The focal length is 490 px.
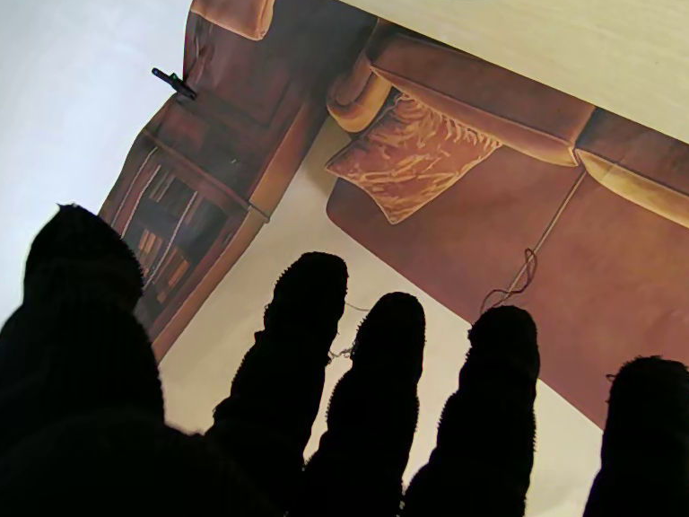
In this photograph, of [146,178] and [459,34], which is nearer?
[459,34]

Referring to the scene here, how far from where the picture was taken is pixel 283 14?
34.79 inches

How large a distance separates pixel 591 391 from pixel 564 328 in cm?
8.8

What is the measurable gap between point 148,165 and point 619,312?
33.65 inches

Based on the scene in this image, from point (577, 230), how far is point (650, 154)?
0.127m

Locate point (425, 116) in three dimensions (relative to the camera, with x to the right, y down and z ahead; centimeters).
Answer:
(13.2, -23.8, 84.7)

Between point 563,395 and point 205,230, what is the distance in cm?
67.2

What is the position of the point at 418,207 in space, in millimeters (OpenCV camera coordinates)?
(127, -89, 889)

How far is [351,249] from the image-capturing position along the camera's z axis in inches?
37.51

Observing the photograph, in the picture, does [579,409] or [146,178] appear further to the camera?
[146,178]

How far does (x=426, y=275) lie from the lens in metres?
0.865

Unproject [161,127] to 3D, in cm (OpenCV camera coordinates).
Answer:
(-37.1, -26.8, 95.9)

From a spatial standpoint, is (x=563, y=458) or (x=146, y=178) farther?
(x=146, y=178)

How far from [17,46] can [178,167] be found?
1.223 feet

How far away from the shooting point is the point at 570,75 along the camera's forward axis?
541mm

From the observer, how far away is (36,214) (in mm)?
1053

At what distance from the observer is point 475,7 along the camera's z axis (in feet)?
1.657

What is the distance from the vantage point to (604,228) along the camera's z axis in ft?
2.350

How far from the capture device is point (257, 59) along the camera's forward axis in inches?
35.33

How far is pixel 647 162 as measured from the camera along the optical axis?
0.692 m

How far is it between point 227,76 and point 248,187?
0.213 metres
